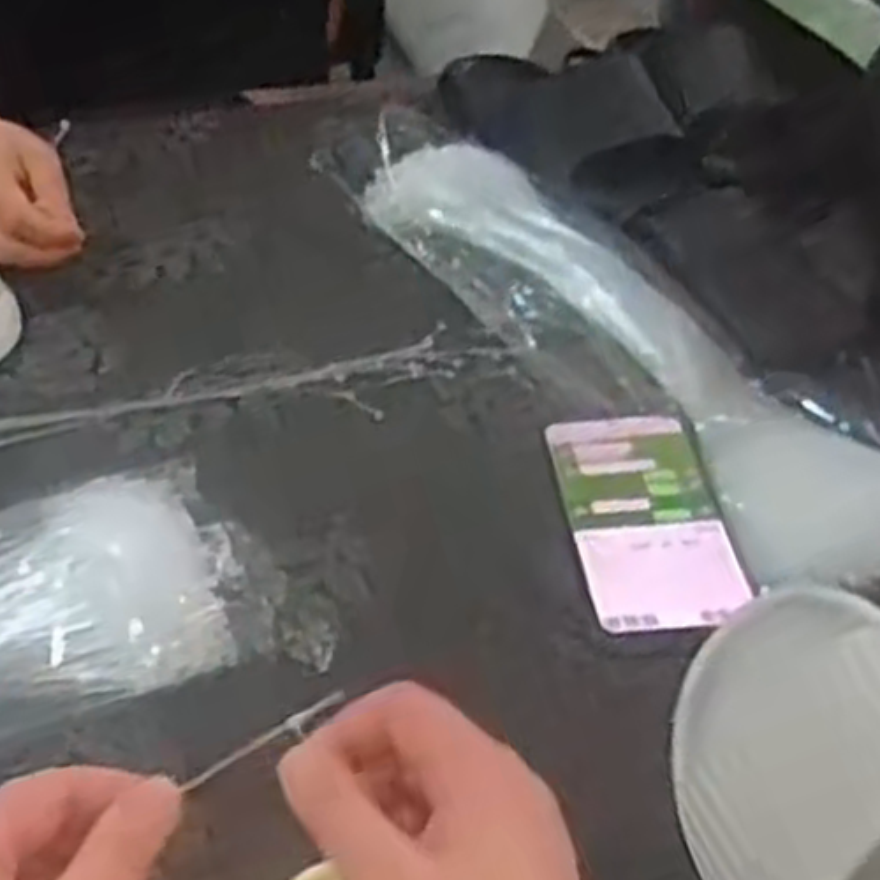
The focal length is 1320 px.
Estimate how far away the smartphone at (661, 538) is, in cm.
63.7
